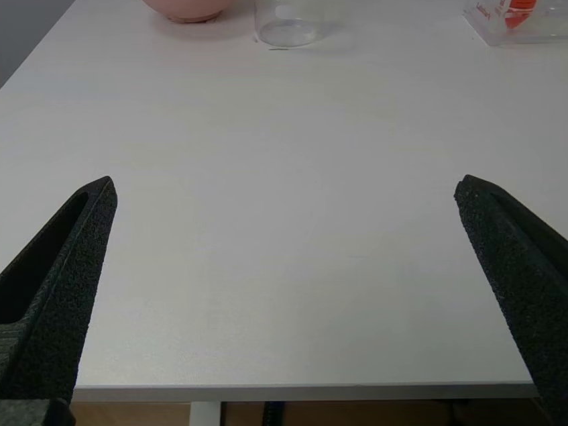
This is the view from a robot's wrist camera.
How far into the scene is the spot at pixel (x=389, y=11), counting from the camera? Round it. 50 cm.
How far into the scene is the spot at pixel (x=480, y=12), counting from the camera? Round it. 47 cm.
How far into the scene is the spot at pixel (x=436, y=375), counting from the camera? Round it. 21 cm.
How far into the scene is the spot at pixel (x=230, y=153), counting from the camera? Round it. 33 cm.
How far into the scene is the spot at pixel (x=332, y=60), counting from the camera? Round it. 43 cm.
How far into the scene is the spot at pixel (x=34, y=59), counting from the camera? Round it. 44 cm.
